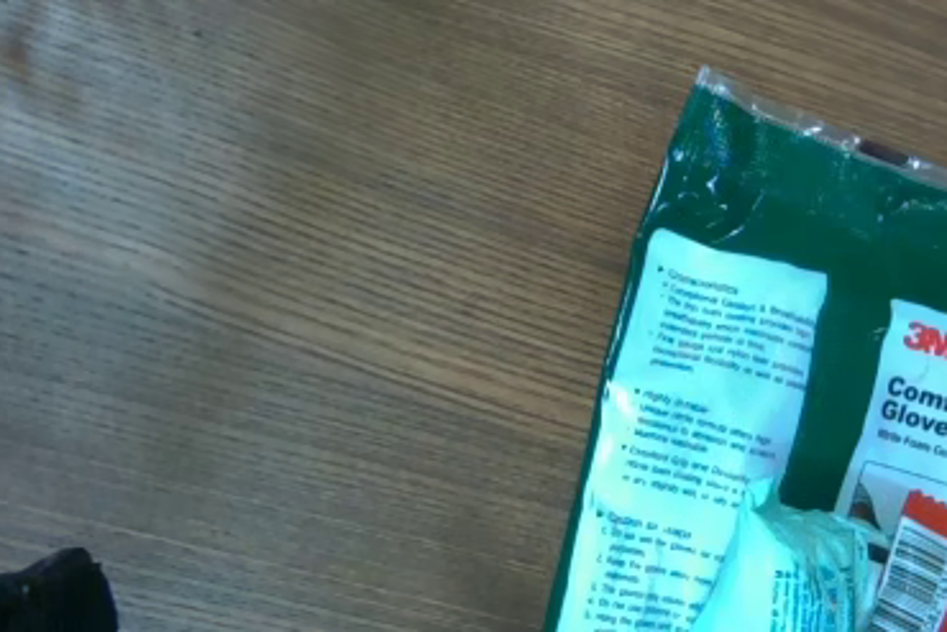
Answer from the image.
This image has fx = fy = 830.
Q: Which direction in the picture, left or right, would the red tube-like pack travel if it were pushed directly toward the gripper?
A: left
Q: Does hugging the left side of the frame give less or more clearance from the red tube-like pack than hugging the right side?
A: more
